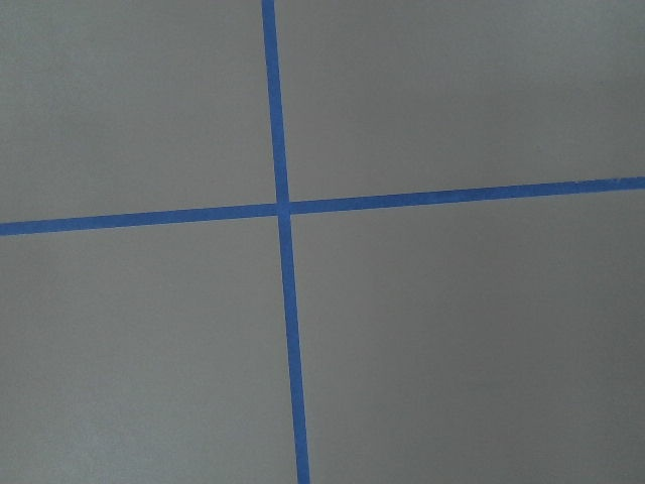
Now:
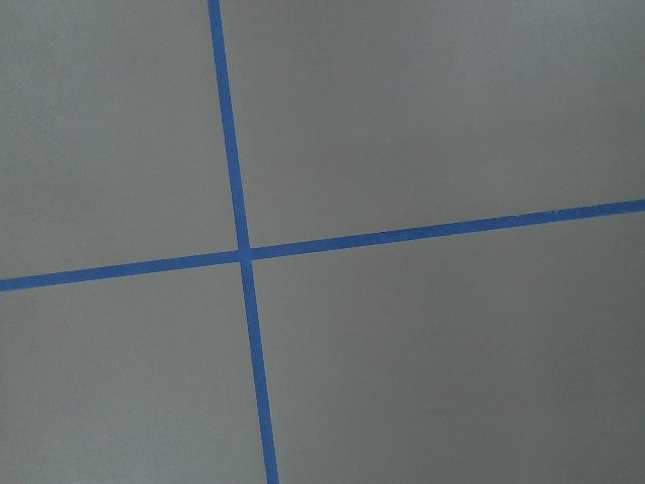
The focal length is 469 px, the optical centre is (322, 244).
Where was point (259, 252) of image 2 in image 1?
[299, 206]
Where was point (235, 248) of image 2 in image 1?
[273, 201]
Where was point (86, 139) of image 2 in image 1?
[118, 74]
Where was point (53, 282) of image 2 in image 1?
[78, 227]
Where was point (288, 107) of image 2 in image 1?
[339, 50]
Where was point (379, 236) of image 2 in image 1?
[428, 196]
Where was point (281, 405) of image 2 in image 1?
[314, 369]
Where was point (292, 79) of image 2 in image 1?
[345, 19]
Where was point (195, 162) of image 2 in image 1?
[234, 105]
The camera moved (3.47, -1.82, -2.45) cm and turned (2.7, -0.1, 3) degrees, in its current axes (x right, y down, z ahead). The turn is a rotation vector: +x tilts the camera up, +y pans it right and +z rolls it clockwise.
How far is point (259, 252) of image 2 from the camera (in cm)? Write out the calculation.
Match in image 1: (299, 206)
Lens distortion: small
Without the rotation = (299, 206) rotated by (-2.7, 0.1, -3) degrees = (299, 229)
Parallax in x = 299 - 259 = 40 px
Pixels from centre = 299 - 322 = -23 px
Depth = (focal length * move right - pixels from centre * move ahead) / parallax = (469 * 3.47 - (-23) * (-2.45)) / 40 = (1627.43 - 56.35) / 40 = 1571.08 / 40 = 39.3 cm
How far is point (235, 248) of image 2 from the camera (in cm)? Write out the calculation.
Match in image 1: (273, 201)
Lens distortion: small
Without the rotation = (273, 201) rotated by (-2.7, 0.1, -3) degrees = (272, 226)
Parallax in x = 272 - 235 = 37 px
Pixels from centre = 272 - 322 = -50 px
Depth = (focal length * move right - pixels from centre * move ahead) / parallax = (469 * 3.47 - (-50) * (-2.45)) / 37 = (1627.43 - 122.5) / 37 = 1504.93 / 37 = 40.7 cm
